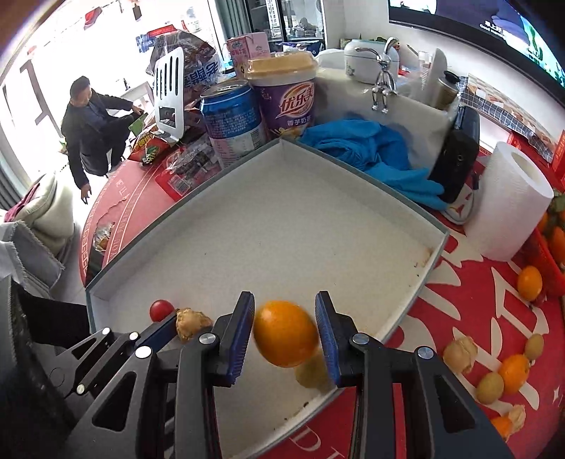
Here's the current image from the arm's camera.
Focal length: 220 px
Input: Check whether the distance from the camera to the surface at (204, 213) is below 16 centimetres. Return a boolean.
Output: false
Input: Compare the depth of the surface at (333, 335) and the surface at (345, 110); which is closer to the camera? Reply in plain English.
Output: Looking at the surface at (333, 335) and the surface at (345, 110), what sits nearer the lens is the surface at (333, 335).
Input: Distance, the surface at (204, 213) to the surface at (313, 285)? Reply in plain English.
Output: A straight line from the surface at (204, 213) to the surface at (313, 285) would be 13.5 centimetres long.
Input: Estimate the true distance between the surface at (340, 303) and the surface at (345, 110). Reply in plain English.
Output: The surface at (340, 303) and the surface at (345, 110) are 20.4 centimetres apart.
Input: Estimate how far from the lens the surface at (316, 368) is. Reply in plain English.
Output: The distance between the lens and the surface at (316, 368) is 12.4 centimetres.
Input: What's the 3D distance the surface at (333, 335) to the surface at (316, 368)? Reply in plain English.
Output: The direct distance between the surface at (333, 335) and the surface at (316, 368) works out to 6.6 centimetres.
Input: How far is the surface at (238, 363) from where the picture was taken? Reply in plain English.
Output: Looking through the camera, the surface at (238, 363) is about 7.2 centimetres away.
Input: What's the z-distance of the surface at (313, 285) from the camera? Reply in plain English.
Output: Relative to the camera, the surface at (313, 285) sits at a depth of 16.6 centimetres.
